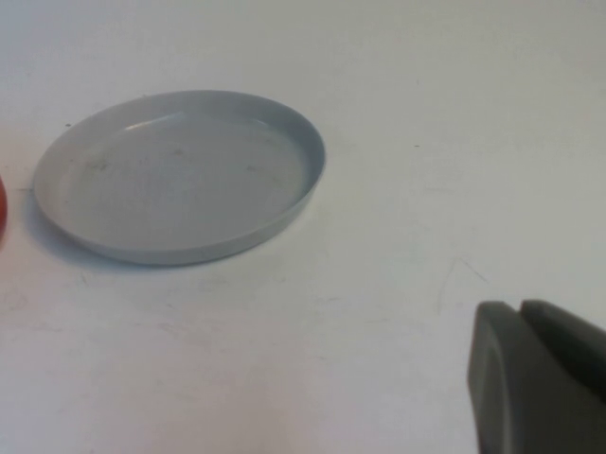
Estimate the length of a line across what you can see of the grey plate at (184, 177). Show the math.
Actual size ≈ 18.8 cm
Edge pixels: (35, 197), (324, 158)
Size in the image = sqrt((324 - 35)^2 + (197 - 158)^2) = 292 px
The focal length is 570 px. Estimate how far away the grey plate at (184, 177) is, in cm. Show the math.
Distance from the camera = focal length * actual size / size in the image = 570 * 18.8 / 292 = 36.7 cm
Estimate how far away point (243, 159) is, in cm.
41.2
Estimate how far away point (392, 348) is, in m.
0.29
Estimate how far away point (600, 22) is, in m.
0.60
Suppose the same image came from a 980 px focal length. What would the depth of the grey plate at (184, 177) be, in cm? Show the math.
Distance from the camera = focal length * actual size / size in the image = 980 * 18.8 / 292 = 63.1 cm
